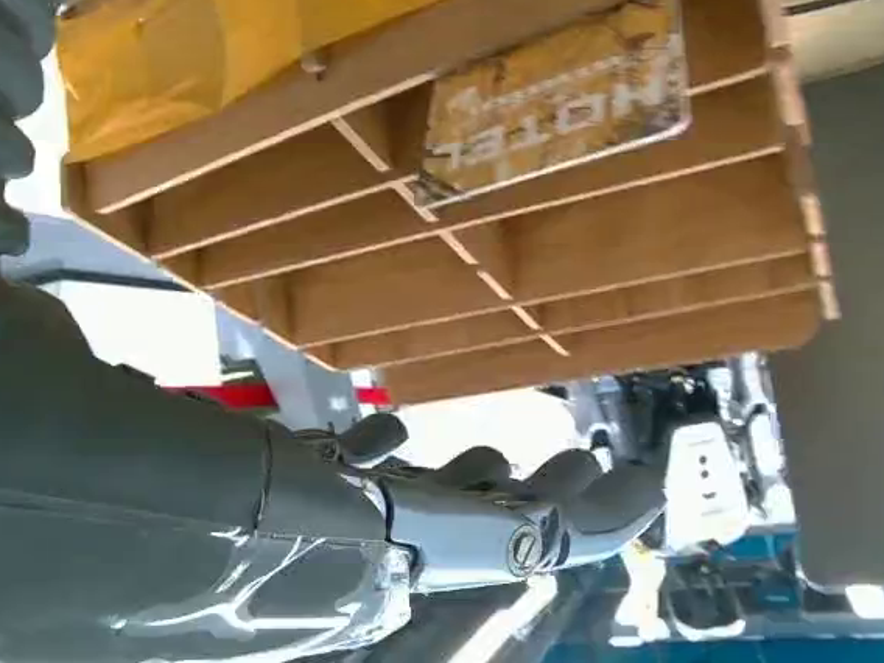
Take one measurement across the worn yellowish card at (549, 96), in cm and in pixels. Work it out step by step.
Actual span ~ 5.4 cm
Edge pixels: (426, 134), (684, 56)
Apparent span = sqrt((684 - 426)**2 + (134 - 56)**2) = 270 px
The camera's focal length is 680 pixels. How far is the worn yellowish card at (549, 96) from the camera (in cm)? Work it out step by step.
Distance = focal length * actual span / apparent span = 680 * 5.4 / 270 = 13.6 cm
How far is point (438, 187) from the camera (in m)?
0.131
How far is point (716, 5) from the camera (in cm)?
15.2
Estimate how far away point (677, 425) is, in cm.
200.5
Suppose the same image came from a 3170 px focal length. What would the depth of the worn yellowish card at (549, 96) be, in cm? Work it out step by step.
Distance = focal length * actual span / apparent span = 3170 * 5.4 / 270 = 63.4 cm
